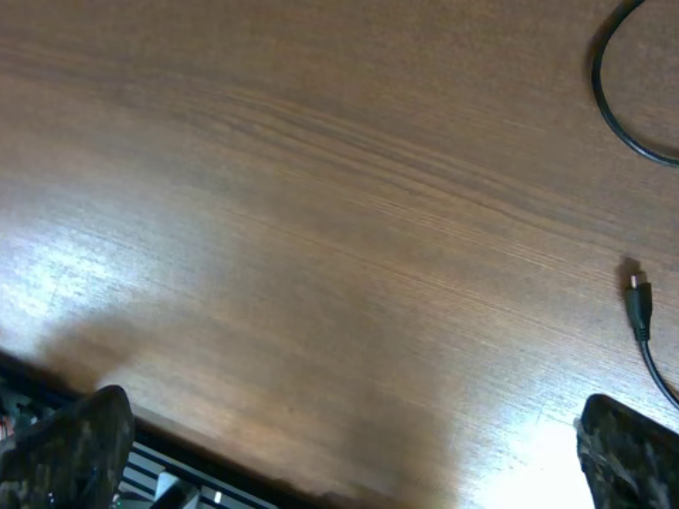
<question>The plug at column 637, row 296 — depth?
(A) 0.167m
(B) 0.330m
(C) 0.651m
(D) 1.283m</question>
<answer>B</answer>
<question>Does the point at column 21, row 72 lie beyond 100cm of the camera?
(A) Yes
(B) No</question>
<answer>B</answer>
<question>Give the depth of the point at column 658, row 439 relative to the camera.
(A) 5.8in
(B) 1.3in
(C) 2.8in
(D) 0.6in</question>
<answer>C</answer>
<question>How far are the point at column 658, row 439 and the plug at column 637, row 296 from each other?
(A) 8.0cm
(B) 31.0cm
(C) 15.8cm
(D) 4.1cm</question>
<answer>B</answer>
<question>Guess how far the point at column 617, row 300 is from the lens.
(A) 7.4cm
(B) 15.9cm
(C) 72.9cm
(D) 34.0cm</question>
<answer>D</answer>
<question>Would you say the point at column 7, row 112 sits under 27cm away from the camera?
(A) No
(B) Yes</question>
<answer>A</answer>
